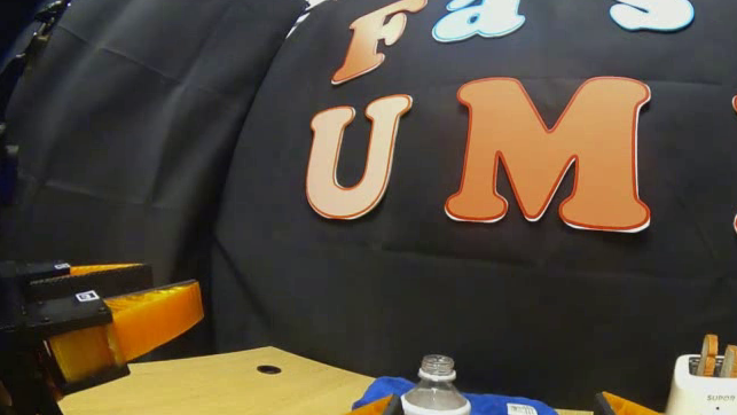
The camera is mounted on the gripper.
the surface at (728,320) distance from lens = 30.1 centimetres
the white toaster at (714,401) observed depth = 19.4 centimetres
distance from camera to the surface at (259,265) = 86.1 centimetres
dist the white toaster at (714,401) to the surface at (288,185) = 89.6 centimetres
